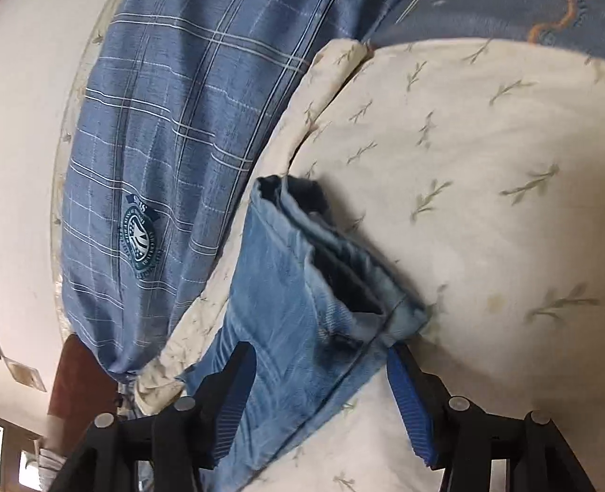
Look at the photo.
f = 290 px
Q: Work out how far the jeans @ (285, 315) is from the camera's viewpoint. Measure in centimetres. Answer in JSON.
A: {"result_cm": 17.3}
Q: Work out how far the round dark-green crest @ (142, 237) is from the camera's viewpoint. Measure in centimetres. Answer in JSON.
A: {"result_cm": 47.6}
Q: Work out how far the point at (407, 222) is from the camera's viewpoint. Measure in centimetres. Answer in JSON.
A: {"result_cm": 13.3}
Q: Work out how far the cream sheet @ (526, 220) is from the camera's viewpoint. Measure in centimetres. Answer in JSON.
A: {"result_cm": 8.1}
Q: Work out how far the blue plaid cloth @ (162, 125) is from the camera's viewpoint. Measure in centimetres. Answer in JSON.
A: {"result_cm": 40.6}
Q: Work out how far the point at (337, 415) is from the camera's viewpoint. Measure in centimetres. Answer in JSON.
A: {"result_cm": 13.8}
